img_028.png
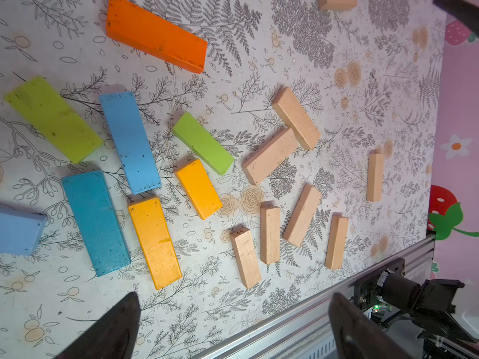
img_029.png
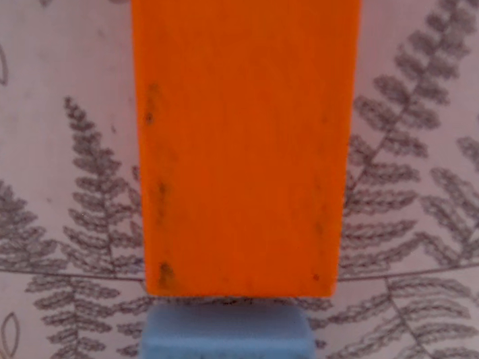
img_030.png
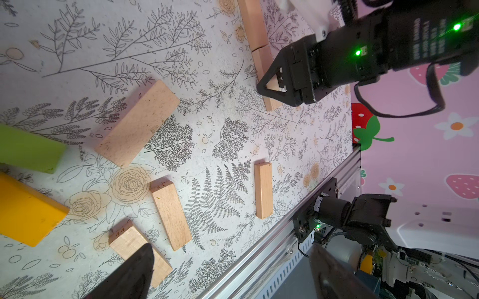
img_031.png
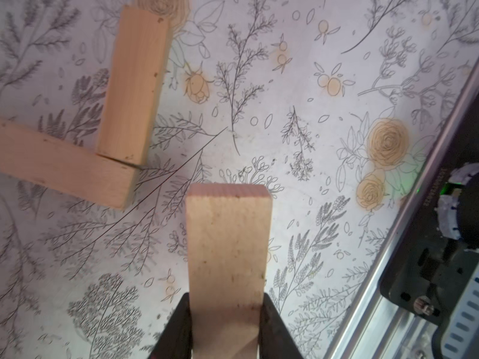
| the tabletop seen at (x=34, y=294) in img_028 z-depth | 17 cm |
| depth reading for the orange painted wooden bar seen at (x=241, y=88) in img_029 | 6 cm |
